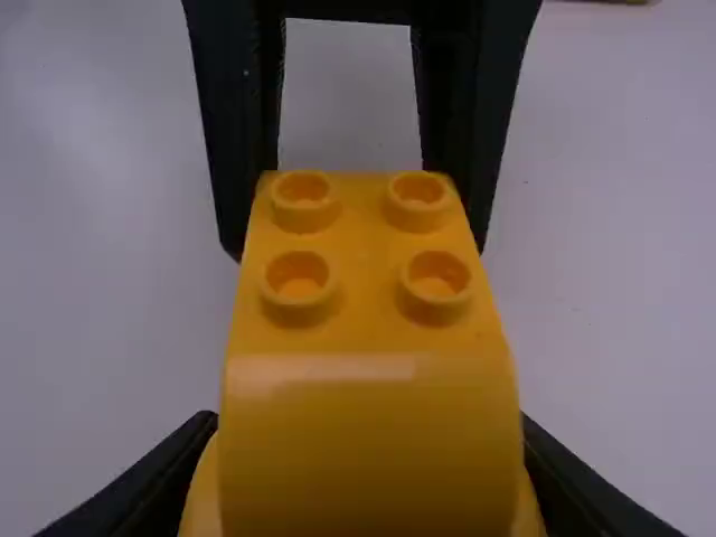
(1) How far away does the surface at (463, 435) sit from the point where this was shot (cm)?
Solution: 5.9 centimeters
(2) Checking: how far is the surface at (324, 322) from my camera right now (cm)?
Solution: 6.4 centimeters
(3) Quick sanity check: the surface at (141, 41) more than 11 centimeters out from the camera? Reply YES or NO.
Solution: YES
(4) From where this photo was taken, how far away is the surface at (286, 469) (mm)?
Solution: 58 millimeters
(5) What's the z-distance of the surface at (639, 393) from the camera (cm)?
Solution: 11.9 centimeters
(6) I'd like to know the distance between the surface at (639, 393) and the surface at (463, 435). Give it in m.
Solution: 0.087 meters
